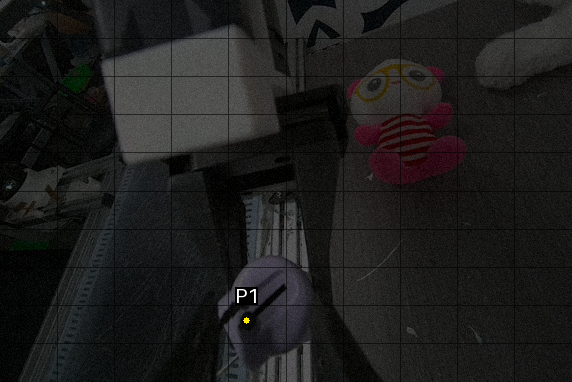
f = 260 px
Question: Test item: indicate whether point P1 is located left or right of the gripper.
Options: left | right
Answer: left

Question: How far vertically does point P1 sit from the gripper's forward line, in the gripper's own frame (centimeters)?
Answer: Down by 1.2 cm.

